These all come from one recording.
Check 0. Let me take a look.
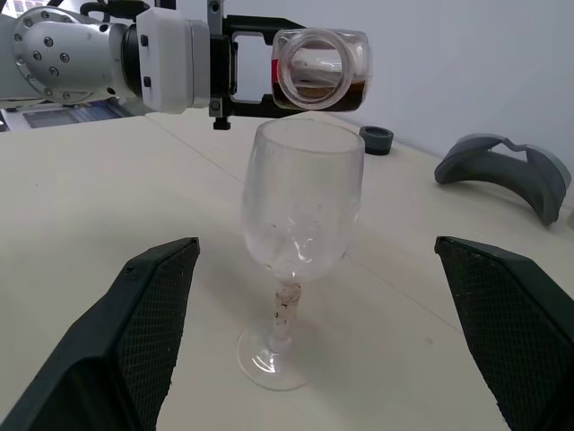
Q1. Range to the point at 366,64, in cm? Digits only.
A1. 18.5

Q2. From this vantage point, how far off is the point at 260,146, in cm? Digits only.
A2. 17.3

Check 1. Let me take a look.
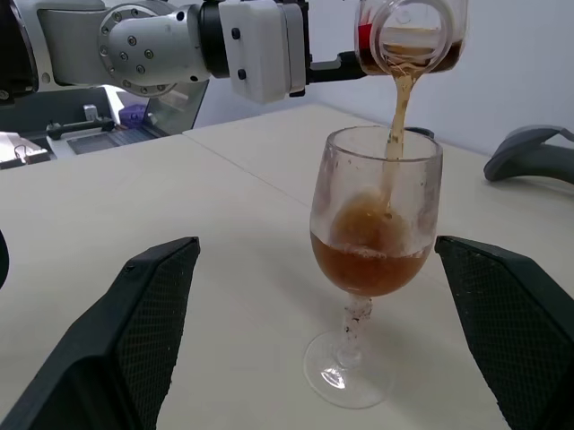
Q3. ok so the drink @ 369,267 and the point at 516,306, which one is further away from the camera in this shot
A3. drink @ 369,267

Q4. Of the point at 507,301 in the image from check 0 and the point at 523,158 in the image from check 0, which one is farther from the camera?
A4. point at 523,158 in the image from check 0

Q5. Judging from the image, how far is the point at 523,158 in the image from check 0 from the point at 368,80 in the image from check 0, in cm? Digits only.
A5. 46.9

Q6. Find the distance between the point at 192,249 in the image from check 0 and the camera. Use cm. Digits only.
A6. 9.7

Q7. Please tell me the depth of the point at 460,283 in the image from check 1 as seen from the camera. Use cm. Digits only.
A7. 9.2

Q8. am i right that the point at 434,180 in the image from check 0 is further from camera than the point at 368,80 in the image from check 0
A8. Yes

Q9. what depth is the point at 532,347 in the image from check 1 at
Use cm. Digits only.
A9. 6.4

